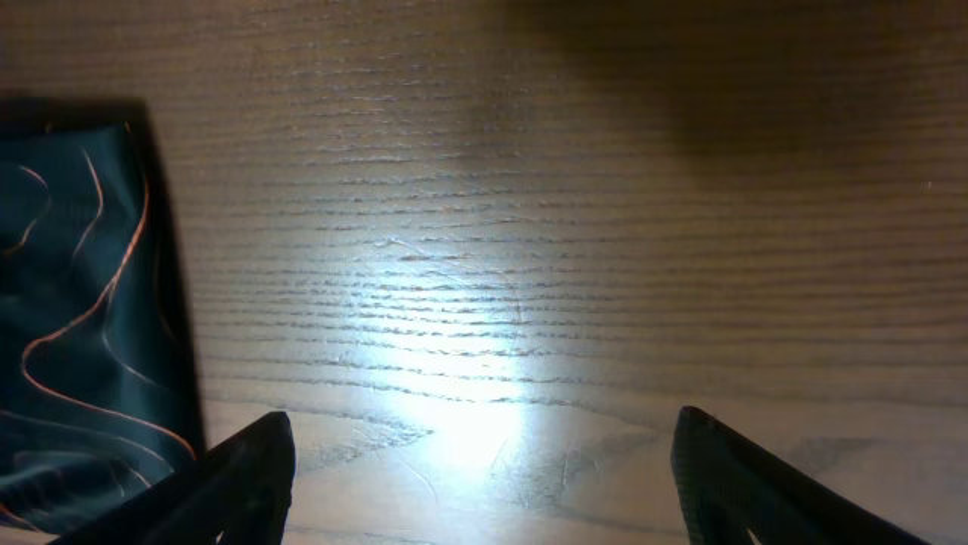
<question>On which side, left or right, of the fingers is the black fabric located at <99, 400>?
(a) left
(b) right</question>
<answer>a</answer>
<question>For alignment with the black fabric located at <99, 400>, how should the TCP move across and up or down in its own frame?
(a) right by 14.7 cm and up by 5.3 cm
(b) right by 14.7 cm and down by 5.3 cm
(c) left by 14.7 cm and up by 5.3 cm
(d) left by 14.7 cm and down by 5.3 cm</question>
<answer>d</answer>
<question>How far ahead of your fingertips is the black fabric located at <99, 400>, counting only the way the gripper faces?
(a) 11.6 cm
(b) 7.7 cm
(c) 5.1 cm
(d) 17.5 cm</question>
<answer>b</answer>
